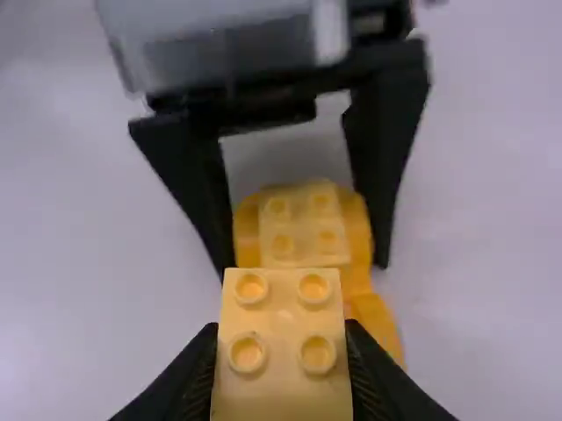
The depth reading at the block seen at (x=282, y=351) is 3.2 inches.
